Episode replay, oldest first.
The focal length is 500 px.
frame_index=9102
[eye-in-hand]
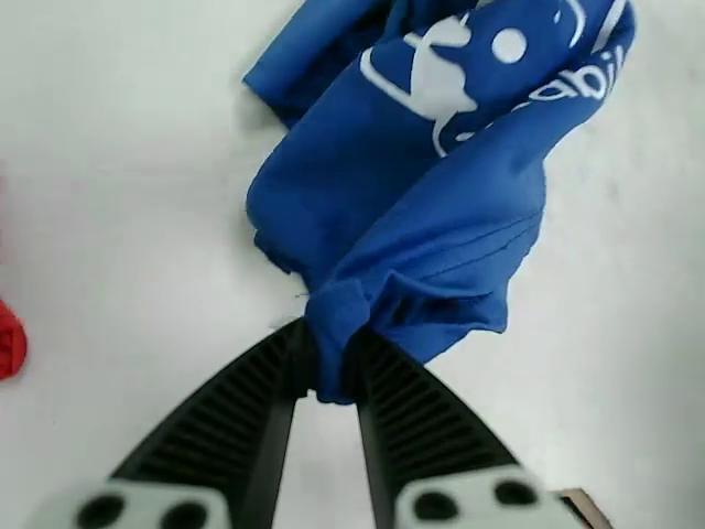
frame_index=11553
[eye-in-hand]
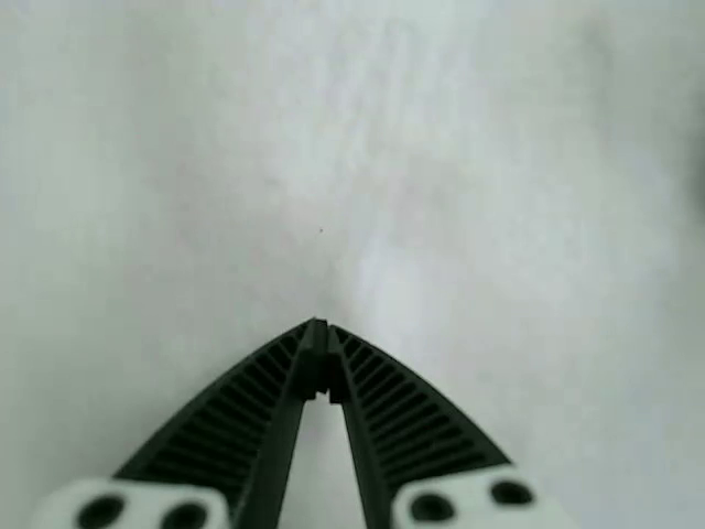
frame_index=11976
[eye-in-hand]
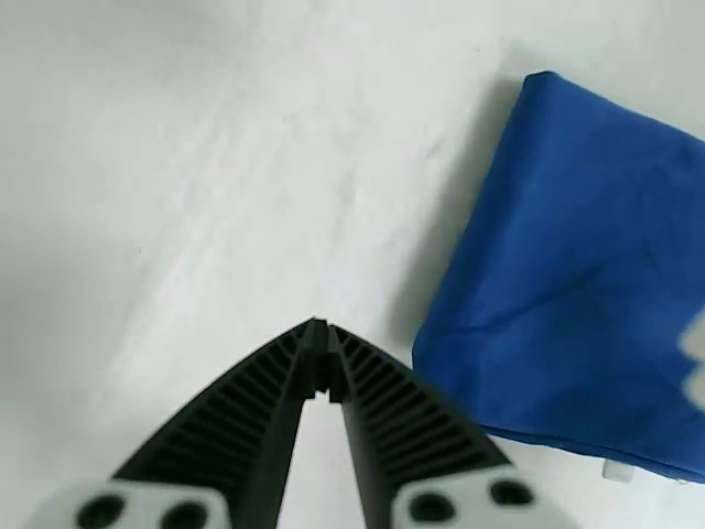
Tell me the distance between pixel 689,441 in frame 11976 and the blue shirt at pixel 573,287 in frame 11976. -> Around 3.5 inches.
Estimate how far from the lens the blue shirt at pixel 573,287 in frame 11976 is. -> Around 8.3 inches.
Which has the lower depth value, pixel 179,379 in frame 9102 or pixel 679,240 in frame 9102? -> Pixel 679,240 in frame 9102.
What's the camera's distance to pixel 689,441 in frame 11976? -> Around 8.6 inches.
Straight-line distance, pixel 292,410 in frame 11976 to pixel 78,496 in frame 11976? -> Around 1.8 inches.
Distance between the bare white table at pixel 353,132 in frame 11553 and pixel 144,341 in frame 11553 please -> Around 3.6 inches.
